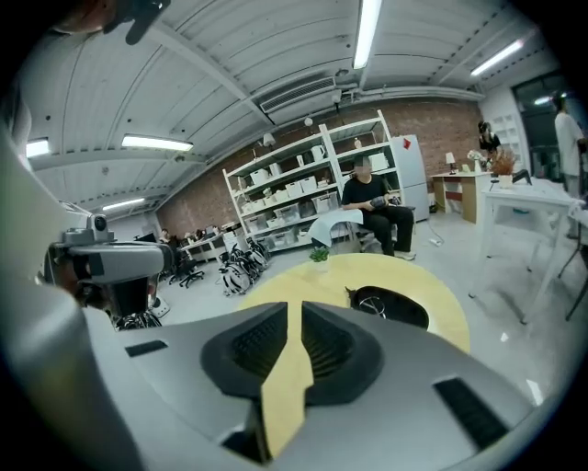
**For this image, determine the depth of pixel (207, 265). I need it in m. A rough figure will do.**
3.6 m

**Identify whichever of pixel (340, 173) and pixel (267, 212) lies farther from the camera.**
pixel (267, 212)

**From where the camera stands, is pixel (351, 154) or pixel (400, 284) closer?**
pixel (400, 284)

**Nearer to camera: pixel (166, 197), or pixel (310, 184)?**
pixel (310, 184)

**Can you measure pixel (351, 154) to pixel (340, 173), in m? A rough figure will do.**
0.4 m

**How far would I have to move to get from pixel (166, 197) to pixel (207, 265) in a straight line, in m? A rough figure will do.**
2.8 m

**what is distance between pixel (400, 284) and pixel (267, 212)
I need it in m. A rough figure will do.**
2.6 m

